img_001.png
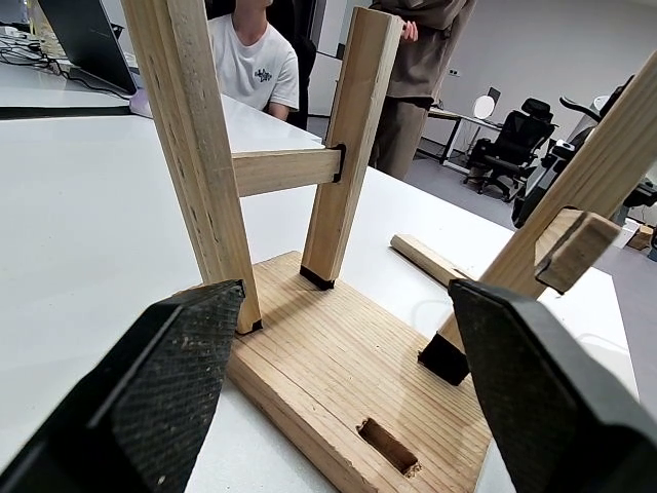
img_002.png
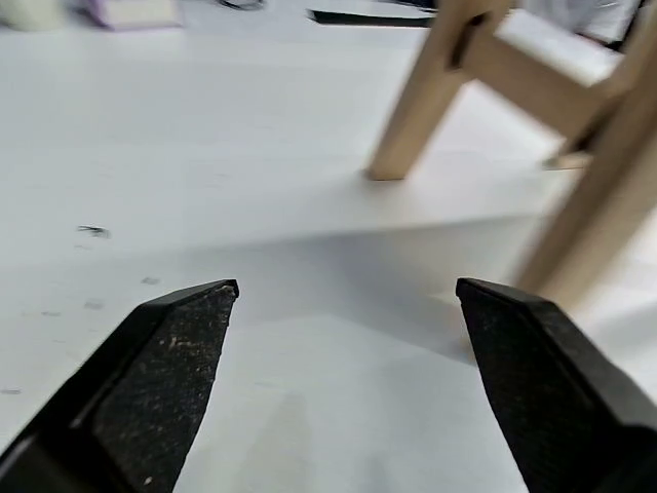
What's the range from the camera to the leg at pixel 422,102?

218 mm.

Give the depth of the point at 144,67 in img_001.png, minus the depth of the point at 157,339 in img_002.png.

76 mm.

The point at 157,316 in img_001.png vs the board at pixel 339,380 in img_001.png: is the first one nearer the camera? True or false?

True.

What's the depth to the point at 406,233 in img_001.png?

501 mm.

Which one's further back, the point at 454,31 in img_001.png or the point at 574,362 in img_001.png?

The point at 454,31 in img_001.png.

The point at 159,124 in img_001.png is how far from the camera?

151 mm.

